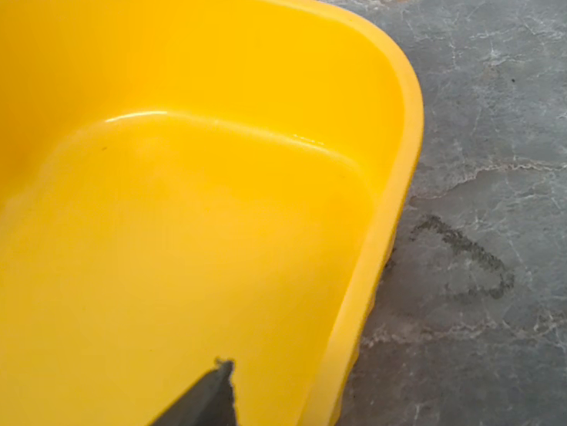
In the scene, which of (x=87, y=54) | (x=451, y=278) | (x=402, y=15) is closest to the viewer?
(x=451, y=278)

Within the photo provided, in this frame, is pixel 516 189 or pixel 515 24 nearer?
pixel 516 189

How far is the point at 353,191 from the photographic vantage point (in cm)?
20.3

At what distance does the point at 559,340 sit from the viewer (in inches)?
6.52

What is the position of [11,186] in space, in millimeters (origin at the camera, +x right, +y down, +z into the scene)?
(-92, -13, 231)

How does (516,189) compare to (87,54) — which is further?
(87,54)

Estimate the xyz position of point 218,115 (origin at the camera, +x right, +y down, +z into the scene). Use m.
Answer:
(-0.025, -0.038, 0.230)

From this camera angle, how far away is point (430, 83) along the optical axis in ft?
0.757

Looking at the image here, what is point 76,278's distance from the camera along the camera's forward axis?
8.43 inches

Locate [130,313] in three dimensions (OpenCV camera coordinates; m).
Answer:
(-0.045, 0.028, 0.203)

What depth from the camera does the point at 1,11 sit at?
205mm

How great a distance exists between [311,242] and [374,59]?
6.8 cm

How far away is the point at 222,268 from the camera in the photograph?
20.3 centimetres

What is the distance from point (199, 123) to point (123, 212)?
42 millimetres

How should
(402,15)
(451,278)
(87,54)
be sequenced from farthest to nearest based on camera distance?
(402,15)
(87,54)
(451,278)

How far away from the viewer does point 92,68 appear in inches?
8.97

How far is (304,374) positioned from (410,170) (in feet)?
0.246

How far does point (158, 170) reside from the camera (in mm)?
229

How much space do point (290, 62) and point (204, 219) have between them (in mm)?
63

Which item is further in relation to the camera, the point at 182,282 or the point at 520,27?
the point at 520,27

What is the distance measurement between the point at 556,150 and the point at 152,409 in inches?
6.50

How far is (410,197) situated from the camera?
205 mm

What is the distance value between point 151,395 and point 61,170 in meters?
0.094
